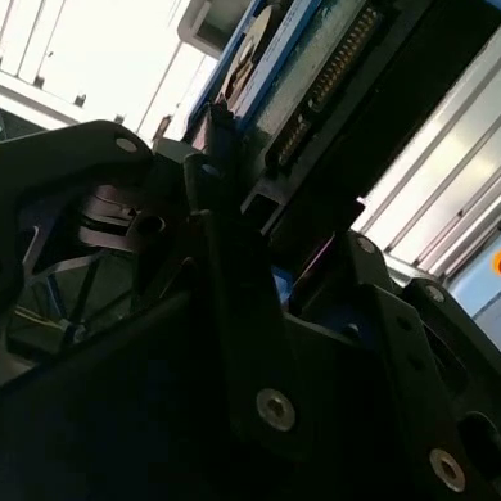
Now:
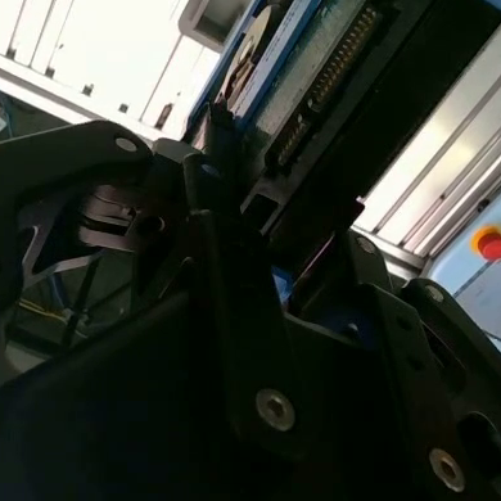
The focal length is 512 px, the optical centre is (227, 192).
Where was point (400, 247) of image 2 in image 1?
[414, 266]
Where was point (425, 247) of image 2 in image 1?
[441, 266]
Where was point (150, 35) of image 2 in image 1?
[147, 43]
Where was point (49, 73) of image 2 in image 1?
[38, 83]
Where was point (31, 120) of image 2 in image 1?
[27, 125]
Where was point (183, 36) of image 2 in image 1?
[182, 43]
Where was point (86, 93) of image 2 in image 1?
[78, 104]
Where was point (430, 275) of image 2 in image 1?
hidden
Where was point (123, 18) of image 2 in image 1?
[118, 25]
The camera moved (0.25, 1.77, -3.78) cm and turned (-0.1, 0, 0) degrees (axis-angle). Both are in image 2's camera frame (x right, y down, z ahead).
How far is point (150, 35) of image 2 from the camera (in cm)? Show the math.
Match in image 1: (147, 43)
Lens distortion: small
Without the rotation = (147, 43) rotated by (0.1, 0, 0) degrees = (147, 42)
Shift in y = 42 − 35 = 7 px, too small to triangulate
Estimated depth ≈ 48.8 cm
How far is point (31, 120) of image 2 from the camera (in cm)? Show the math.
Match in image 1: (27, 125)
Lens distortion: small
Without the rotation = (27, 125) rotated by (0.1, 0, 0) degrees = (27, 124)
Shift in x = 27 − 31 = -4 px, too small to triangulate
Estimated depth ≈ 141.3 cm
